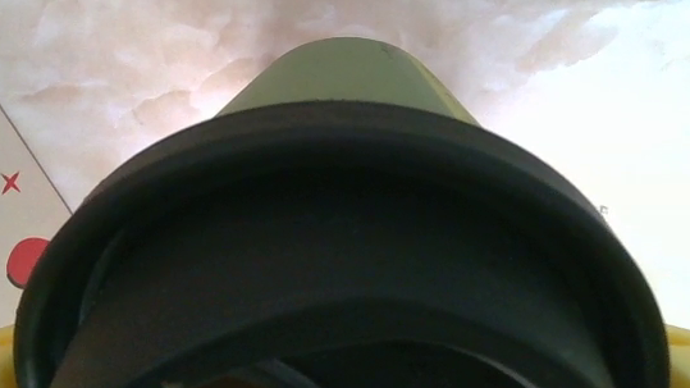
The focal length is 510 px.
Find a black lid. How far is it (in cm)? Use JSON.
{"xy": [347, 220], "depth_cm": 5.7}
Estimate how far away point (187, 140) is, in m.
0.062
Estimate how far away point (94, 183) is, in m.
0.182
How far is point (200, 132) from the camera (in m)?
0.062
